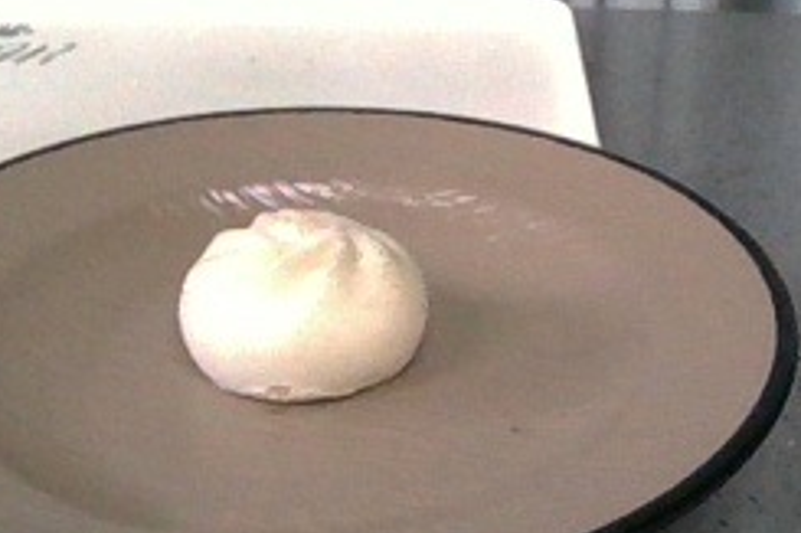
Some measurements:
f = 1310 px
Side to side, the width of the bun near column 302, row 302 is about 0.06 m.
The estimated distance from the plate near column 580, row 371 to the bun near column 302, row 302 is 0.07 m.
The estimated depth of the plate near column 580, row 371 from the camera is 0.32 m.
